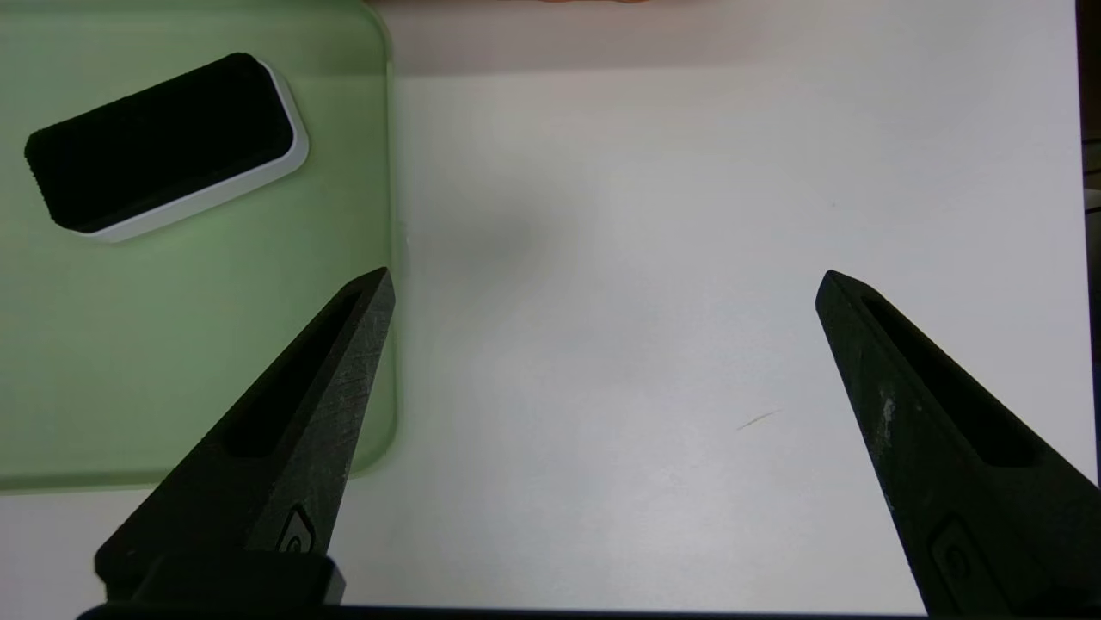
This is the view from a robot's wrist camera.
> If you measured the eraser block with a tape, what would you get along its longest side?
About 0.133 metres, I think.
